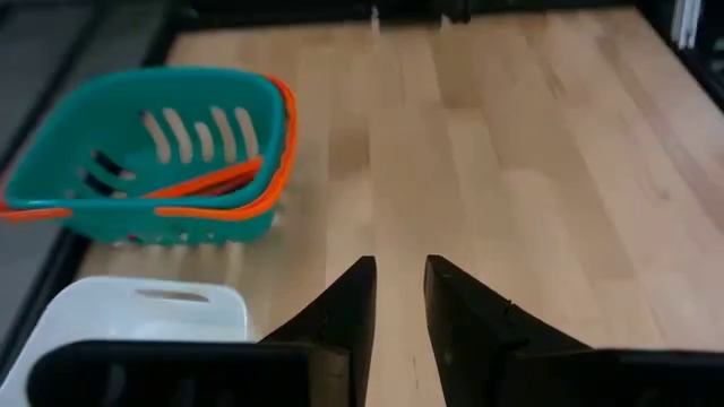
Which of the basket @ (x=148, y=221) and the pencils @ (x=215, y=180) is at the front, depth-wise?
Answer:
Looks like the basket.
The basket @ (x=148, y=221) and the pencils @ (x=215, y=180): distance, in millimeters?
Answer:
That's roughly 104 mm.
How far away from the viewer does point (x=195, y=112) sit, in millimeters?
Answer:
Estimated at 384 mm.
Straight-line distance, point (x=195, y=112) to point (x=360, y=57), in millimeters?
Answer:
approx 244 mm
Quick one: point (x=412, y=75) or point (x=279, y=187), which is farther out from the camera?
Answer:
Point (x=412, y=75) lies farther out.
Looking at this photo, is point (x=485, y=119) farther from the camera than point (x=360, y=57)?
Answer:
no
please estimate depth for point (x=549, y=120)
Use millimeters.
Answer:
Roughly 439 mm from the viewpoint.
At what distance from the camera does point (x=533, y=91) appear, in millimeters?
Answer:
It's roughly 467 mm from the lens.
